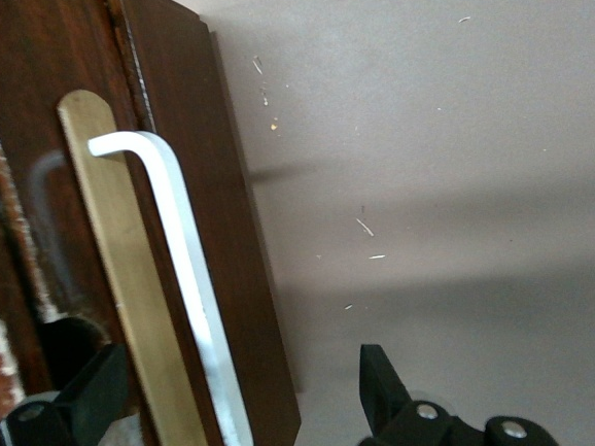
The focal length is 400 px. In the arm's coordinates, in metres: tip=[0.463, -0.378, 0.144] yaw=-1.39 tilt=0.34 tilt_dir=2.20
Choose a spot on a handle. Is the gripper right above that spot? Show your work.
Handle: at (235, 405)
Going straight down, the gripper lands at: (315, 240)
Gap right in the image ≈ -0.006 m
Gap up in the image ≈ -0.027 m
Image right, in the arm's axes = (cos(yaw), sin(yaw)) = (cos(-1.39), sin(-1.39)) = (0.180, -0.984)
Image up, in the arm's axes = (-sin(yaw), cos(yaw)) = (0.984, 0.180)
Move = gap right · image right + gap up · image up = -0.006 · (0.180, -0.984) + (-0.027) · (0.984, 0.180) = (-0.028, 0.001) m
Goal = tip + move = (0.463, -0.378) + (-0.028, 0.001) = (0.435, -0.377) m
Length of the move = √((-0.028)² + 0.001²) = 0.028 m
Lined up (within 0.02 m)? 0.028 ≥ 0.02, so no
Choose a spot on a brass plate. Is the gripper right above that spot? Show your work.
Brass plate: at (121, 280)
Going straight down, the gripper lands at: (315, 240)
Gap right in the image ≈ -0.048 m
Gap up in the image ≈ 0.031 m (measured in the arm's xy plane; from this camera angle, the point appears below the landing spot)
Image right, in the arm's axes = (cos(yaw), sin(yaw)) = (cos(-1.39), sin(-1.39)) = (0.180, -0.984)
Image up, in the arm's axes = (-sin(yaw), cos(yaw)) = (0.984, 0.180)
Move = gap right · image right + gap up · image up = -0.048 · (0.180, -0.984) + 0.031 · (0.984, 0.180) = (0.022, 0.053) m
Goal = tip + move = (0.463, -0.378) + (0.022, 0.053) = (0.485, -0.325) m
Length of the move = √(0.022² + 0.053²) = 0.057 m
Lined up (within 0.02 m)? 0.057 ≥ 0.02, so no
